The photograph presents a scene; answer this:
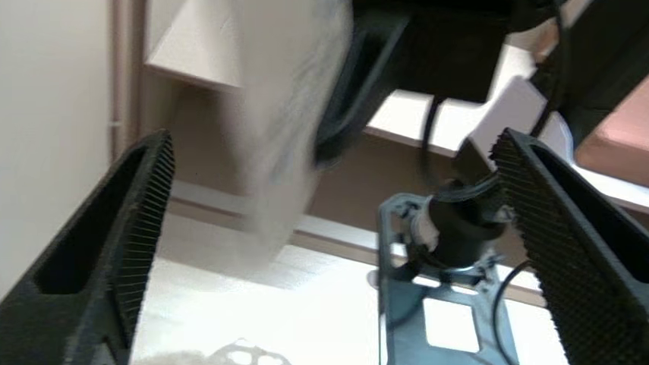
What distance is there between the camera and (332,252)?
3.919ft

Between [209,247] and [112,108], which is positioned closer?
[112,108]

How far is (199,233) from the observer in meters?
1.08

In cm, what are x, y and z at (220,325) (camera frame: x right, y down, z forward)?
(-20.9, 28.6, 98.8)

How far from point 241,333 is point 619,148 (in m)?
0.77

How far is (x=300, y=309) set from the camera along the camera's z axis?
42.36 inches

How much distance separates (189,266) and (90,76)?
0.48 metres

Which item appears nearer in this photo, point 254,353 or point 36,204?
point 36,204

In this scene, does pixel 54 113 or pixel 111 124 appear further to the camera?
pixel 111 124

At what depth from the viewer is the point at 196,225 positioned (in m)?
1.09

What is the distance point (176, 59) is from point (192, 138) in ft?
1.35

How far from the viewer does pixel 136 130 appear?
0.93 metres

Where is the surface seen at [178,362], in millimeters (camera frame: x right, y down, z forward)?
(-272, 335, 914)

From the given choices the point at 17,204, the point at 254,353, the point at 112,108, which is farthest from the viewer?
the point at 254,353

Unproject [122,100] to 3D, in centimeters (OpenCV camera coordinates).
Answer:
(-35.8, -14.5, 84.6)

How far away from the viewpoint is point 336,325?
1.08 meters

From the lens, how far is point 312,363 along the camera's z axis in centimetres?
101.4

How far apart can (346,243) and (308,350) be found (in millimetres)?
279

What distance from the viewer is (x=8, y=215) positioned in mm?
515

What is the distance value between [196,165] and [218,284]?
0.30m

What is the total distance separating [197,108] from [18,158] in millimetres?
762

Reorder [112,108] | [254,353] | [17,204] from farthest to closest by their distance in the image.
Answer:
[254,353] → [112,108] → [17,204]

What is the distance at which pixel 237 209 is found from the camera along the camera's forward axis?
44.58 inches
